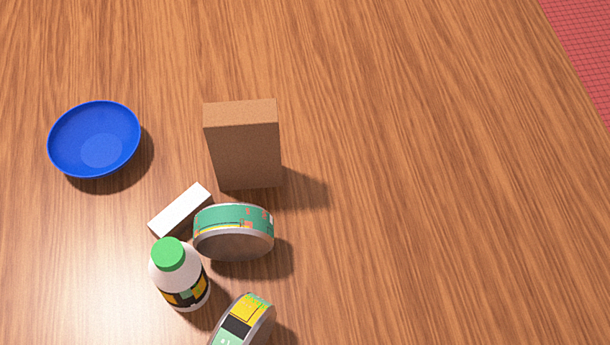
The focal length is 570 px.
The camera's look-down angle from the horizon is 60°.
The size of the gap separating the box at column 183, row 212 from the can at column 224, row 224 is 21 mm.
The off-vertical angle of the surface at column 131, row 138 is 54°.
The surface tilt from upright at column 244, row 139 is 0°.
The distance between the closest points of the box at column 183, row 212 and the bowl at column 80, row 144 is 78 mm.
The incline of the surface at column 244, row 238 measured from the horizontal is 90°.
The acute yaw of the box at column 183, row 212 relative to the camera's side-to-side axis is 47°.
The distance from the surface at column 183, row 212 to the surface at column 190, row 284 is 109 mm.
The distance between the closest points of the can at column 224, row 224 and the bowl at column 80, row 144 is 123 mm.
